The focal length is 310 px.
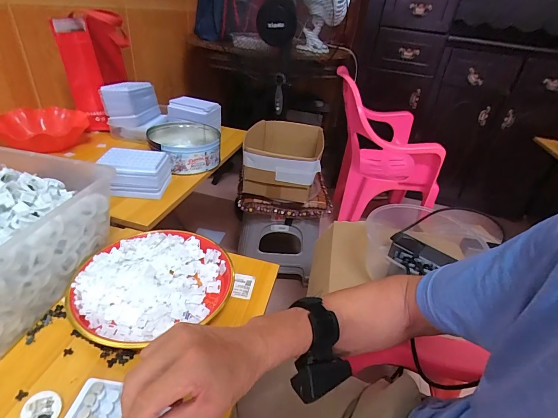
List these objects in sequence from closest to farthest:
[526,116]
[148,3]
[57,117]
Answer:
1. [57,117]
2. [148,3]
3. [526,116]

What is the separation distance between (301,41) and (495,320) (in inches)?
44.25

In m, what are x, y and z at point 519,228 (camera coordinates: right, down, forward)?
(1.033, 0.083, 1.346)

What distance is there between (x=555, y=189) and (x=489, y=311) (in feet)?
4.380

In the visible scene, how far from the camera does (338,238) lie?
0.692 meters

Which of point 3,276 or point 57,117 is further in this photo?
point 57,117

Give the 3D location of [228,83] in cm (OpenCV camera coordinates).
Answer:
(-21.7, -54.5, 135.7)

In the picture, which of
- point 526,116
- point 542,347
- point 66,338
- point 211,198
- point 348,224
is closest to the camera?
point 542,347

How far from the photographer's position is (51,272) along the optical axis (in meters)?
0.402

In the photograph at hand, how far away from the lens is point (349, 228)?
2.363 feet

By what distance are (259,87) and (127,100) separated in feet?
1.997

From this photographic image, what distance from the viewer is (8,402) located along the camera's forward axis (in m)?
0.322

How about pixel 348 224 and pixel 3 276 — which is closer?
pixel 3 276

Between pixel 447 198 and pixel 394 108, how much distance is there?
49.9 cm

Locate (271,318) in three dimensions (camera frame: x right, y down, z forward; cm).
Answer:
(-0.8, 12.1, 34.5)

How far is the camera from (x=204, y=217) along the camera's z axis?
4.867ft

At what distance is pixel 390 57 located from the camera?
110.3 cm

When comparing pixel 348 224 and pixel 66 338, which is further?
pixel 348 224

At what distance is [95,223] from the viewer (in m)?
0.463

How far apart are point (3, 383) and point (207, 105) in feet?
2.333

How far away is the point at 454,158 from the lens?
4.432 feet

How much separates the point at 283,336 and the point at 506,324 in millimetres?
200

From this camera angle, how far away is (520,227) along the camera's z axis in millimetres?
1350
